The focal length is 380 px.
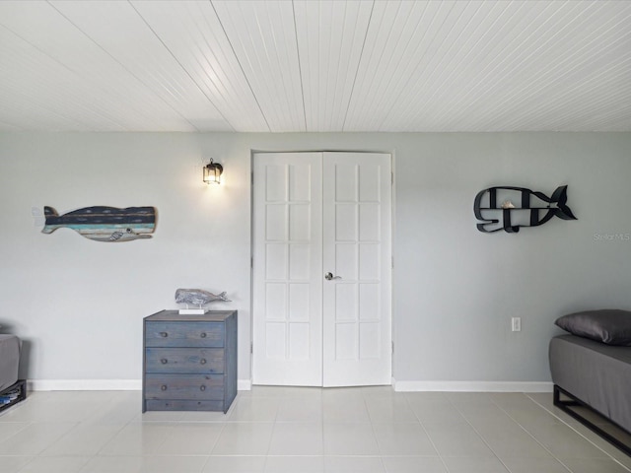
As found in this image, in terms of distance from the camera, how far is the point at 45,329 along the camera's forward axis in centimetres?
337

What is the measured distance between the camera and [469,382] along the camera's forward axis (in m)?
3.36

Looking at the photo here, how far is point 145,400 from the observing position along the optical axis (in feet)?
9.67

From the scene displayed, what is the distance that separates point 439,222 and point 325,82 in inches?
67.2

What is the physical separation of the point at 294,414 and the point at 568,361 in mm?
2180

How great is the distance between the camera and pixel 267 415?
2.91 m

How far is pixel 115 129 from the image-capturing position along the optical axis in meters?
3.36

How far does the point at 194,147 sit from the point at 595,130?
142 inches

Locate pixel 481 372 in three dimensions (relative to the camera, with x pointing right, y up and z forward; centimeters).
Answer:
(149, -122, 337)

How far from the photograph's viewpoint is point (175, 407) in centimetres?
296

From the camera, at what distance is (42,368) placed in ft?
11.0

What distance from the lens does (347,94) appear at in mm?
2564

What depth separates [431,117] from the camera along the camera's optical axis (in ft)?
9.97

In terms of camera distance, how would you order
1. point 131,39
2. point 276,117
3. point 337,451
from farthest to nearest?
1. point 276,117
2. point 337,451
3. point 131,39

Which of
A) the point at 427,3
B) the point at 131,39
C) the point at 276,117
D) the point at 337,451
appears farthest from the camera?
the point at 276,117

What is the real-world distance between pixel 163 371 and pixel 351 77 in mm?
2573

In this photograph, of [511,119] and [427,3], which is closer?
[427,3]

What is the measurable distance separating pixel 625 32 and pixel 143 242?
3.60 metres

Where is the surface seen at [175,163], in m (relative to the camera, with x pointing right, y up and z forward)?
(-1.29, 0.67, 3.43)

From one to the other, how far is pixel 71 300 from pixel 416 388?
3215mm

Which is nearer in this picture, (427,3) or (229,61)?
(427,3)

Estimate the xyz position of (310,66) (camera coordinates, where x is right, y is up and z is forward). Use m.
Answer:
(-0.03, 0.98, 2.15)

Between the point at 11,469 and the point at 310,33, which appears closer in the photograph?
the point at 310,33
